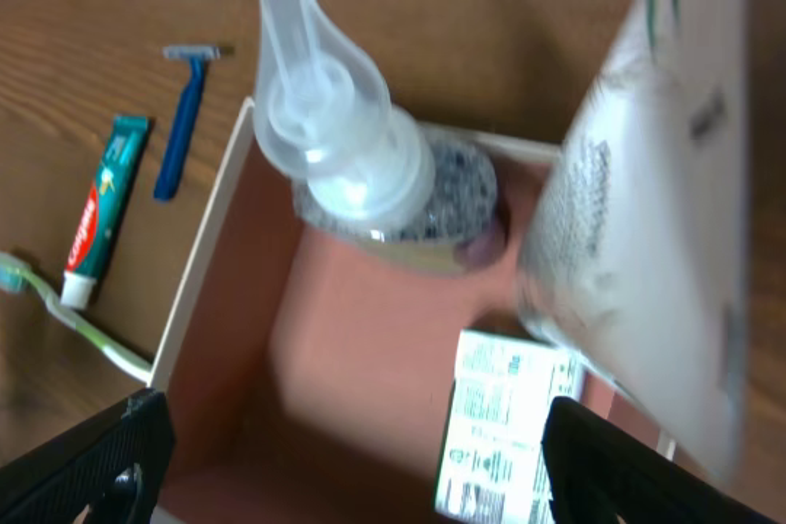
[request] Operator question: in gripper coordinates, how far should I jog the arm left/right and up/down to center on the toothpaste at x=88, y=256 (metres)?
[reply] left 0.185 metres; down 0.063 metres
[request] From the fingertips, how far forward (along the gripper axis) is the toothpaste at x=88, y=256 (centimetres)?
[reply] 22.6 centimetres
